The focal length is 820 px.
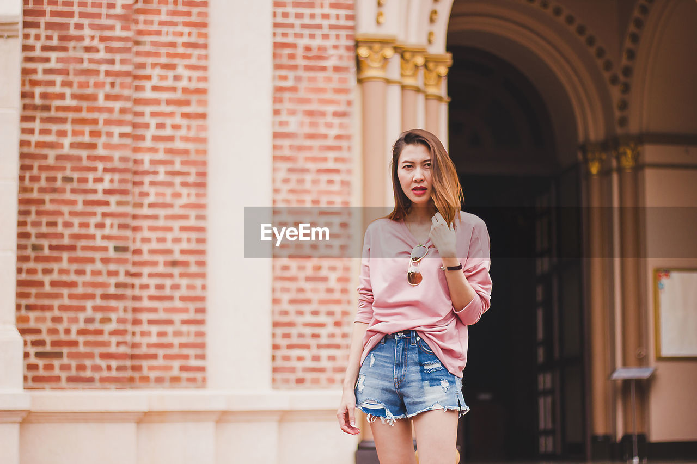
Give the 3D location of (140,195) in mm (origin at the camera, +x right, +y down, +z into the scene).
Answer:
(-1452, -255, 5707)

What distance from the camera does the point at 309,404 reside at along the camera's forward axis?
5668mm

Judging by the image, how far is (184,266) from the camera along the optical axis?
18.7 feet

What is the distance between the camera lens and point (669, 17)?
859cm

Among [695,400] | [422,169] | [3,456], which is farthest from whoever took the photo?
[695,400]

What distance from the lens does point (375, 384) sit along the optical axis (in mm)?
2668

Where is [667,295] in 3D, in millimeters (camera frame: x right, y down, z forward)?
(3394, 678, 8695)

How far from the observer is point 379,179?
5.98 m

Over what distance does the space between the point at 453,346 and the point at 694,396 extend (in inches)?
271

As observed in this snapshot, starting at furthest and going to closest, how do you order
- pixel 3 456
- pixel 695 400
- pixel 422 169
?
pixel 695 400 > pixel 3 456 > pixel 422 169

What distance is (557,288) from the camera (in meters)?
9.55

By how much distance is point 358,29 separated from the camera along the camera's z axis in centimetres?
608

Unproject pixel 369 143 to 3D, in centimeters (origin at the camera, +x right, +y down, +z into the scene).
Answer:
(15, -65, 602)

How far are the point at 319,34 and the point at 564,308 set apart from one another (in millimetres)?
5019

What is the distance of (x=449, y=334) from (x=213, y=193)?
3.37m

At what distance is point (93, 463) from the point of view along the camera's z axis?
538cm

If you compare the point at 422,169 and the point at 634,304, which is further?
the point at 634,304

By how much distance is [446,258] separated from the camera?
2.62m

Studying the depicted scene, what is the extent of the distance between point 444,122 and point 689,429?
4534 millimetres

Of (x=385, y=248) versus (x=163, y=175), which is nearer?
(x=385, y=248)

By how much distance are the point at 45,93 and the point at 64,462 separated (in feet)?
8.23

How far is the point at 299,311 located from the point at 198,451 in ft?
3.84

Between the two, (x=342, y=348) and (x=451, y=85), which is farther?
(x=451, y=85)
